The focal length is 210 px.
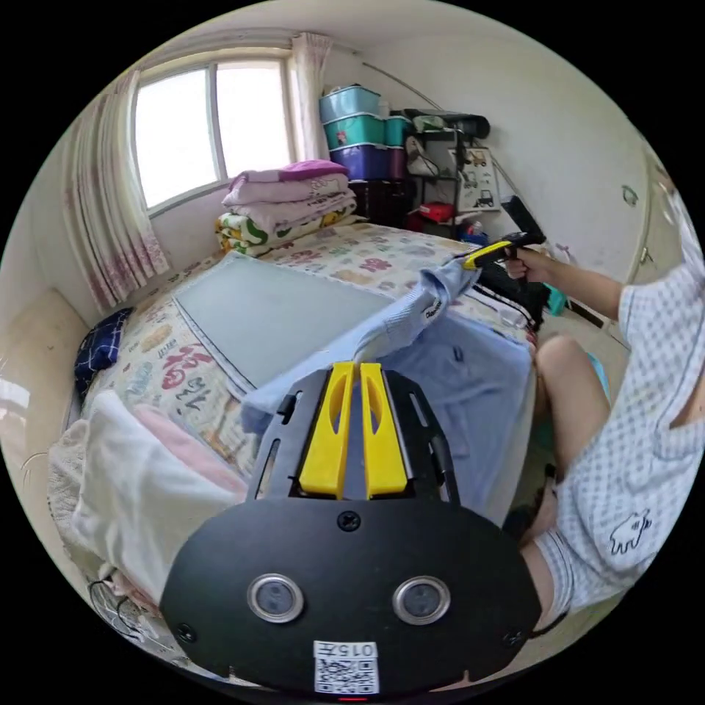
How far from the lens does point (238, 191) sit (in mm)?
858

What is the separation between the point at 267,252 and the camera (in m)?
1.173

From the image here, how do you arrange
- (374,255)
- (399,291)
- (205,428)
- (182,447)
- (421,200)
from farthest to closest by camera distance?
1. (421,200)
2. (374,255)
3. (399,291)
4. (205,428)
5. (182,447)

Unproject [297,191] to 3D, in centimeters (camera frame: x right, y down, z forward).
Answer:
(-36.8, -108.3, 103.8)

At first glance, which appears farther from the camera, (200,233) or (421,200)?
(421,200)

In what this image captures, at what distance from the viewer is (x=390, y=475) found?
6.4 centimetres

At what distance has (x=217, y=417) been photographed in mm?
438

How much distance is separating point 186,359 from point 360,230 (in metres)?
1.369

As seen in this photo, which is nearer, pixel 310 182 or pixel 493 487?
pixel 493 487

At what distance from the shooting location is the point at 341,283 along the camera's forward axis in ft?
2.522

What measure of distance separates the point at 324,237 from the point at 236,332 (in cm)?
102.1

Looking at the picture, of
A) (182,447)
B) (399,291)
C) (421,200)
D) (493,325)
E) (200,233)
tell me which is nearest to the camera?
(182,447)

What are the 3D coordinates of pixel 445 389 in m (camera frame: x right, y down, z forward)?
(0.195, 0.064, 0.416)

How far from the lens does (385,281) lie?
79.6cm

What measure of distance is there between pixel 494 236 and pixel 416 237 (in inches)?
52.34

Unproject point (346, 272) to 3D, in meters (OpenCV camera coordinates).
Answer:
(-0.032, -0.382, 0.863)

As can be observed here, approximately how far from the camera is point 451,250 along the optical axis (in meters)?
1.027

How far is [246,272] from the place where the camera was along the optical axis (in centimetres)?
96.7

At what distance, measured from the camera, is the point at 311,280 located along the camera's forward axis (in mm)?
810

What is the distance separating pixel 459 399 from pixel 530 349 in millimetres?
374

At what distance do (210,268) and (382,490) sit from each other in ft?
5.495

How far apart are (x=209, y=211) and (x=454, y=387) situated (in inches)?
80.78

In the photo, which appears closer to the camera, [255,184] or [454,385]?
[454,385]
